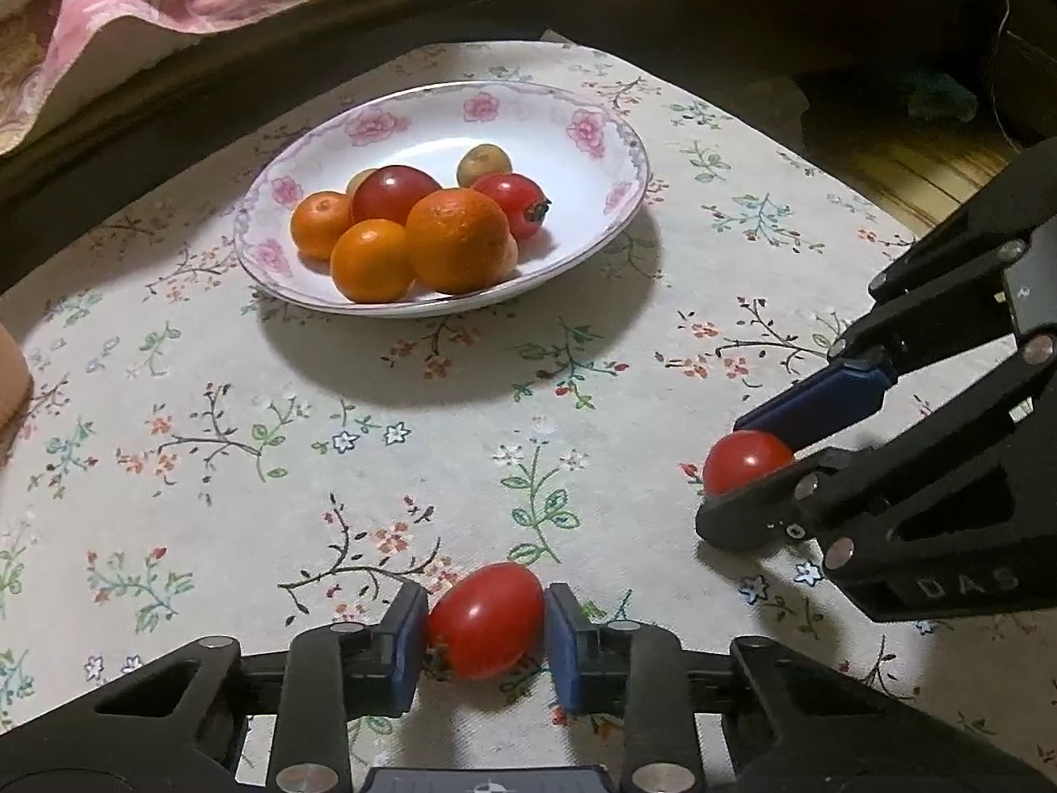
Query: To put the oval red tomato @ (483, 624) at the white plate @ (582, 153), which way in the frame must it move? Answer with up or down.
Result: up
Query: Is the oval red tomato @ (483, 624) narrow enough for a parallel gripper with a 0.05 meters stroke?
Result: yes
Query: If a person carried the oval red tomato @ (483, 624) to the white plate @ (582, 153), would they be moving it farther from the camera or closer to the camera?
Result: farther
